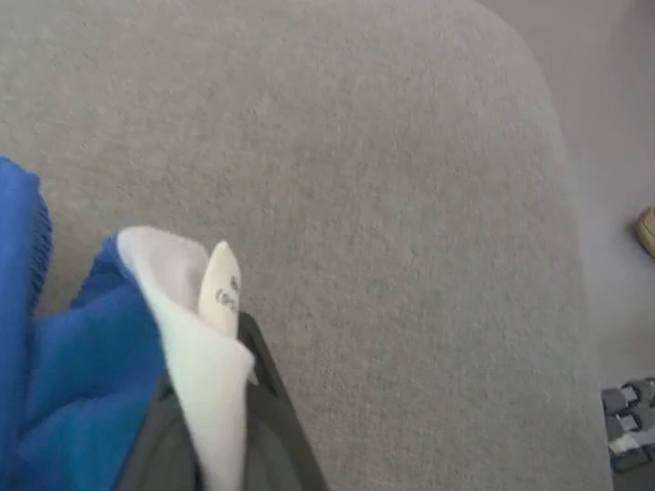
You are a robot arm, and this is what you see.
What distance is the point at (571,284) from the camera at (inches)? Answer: 8.9 inches.
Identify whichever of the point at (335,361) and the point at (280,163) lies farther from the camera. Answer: The point at (280,163).
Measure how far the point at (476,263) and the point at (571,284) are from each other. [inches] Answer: 1.8 inches.
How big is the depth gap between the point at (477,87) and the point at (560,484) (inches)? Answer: 4.0 inches.
